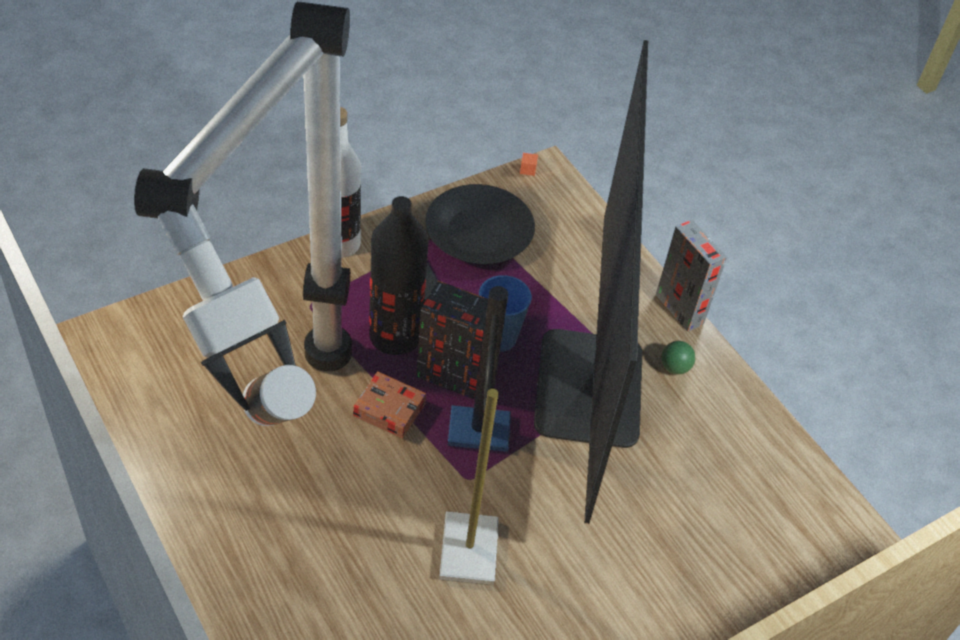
Given the bottle located at 397,280 and the surface at 395,11, return the one farther from the camera.
=> the surface at 395,11
In the actual world, the box located at 389,405 is how far from the surface at 846,581? No need to be exact.
=> approx. 84 centimeters
Judge whether the box located at 389,405 lies more than 100 centimeters away from the camera.
=> yep
What is the depth value of the surface at 393,514? No need to be exact.
=> approx. 188 centimeters
Given the surface at 846,581 and the surface at 445,215, return the one closer to the camera.
=> the surface at 846,581
From the bottle located at 397,280, how far is the surface at 451,263? No need to be exact.
=> approx. 30 centimeters
